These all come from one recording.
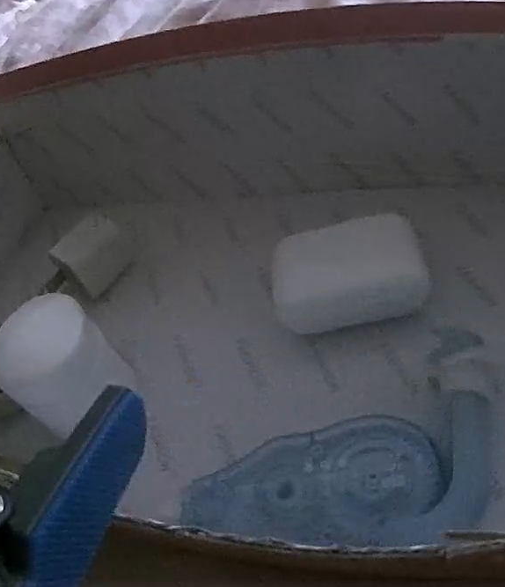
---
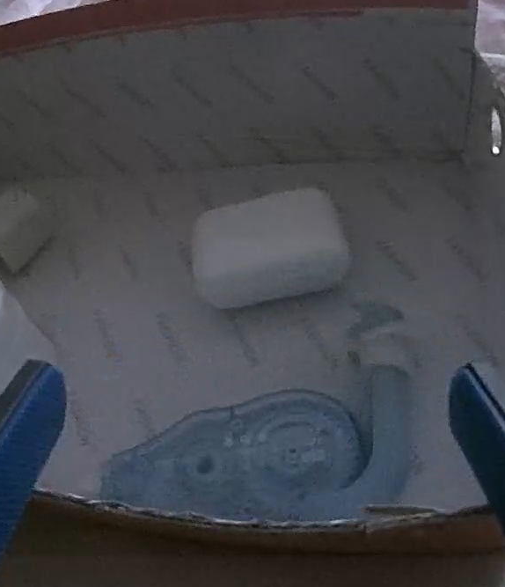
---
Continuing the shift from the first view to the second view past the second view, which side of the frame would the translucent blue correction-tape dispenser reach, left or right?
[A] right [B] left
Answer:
B
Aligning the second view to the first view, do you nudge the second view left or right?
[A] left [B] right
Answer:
B
